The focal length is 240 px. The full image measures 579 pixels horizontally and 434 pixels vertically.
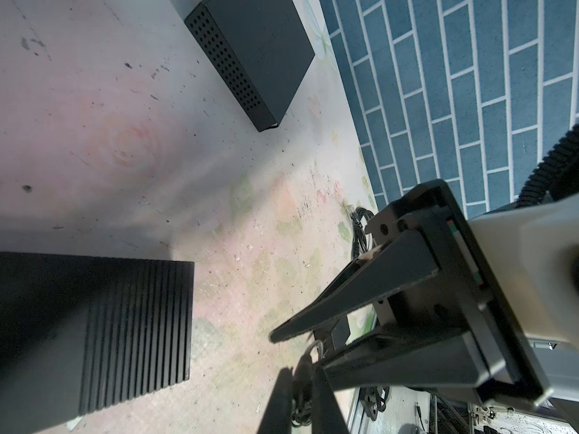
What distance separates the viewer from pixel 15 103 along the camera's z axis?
0.127m

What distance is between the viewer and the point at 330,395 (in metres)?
0.072

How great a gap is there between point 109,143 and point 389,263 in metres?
0.170

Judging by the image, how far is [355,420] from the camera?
0.345 meters

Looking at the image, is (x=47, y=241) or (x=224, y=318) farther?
(x=224, y=318)

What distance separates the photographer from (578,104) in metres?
0.397

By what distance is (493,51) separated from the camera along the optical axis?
41.9cm

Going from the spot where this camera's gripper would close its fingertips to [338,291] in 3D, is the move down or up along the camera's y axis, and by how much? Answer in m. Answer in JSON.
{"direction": "up", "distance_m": 0.028}

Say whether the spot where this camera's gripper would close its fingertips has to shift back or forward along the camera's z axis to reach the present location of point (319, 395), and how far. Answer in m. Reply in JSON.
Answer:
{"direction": "back", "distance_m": 0.017}

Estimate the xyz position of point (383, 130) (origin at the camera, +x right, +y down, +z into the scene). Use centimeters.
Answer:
(21.4, -17.9, 55.7)

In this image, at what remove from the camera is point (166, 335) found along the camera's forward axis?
13.2 centimetres

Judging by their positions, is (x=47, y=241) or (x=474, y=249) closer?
(x=474, y=249)

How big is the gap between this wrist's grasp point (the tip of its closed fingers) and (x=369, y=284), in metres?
0.045

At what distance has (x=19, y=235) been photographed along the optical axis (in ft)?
0.389

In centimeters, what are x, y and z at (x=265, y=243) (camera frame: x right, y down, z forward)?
(-2.4, 2.7, 24.8)

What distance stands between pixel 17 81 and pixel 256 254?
17.4cm

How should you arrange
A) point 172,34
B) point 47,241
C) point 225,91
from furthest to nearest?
1. point 225,91
2. point 172,34
3. point 47,241

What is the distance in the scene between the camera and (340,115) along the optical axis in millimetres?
460

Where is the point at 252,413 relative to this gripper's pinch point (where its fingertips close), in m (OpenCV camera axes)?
(-0.036, 0.103, 0.113)

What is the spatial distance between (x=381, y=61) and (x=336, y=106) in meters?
0.157

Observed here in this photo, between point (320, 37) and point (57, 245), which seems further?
point (320, 37)

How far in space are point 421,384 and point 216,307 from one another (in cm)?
15.0

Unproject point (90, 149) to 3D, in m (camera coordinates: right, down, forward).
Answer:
(-0.112, -0.035, 0.147)

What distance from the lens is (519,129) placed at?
1.457 feet

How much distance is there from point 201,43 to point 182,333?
215 millimetres

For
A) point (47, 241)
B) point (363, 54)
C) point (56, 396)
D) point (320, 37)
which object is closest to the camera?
point (56, 396)

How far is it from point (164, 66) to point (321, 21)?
361 millimetres
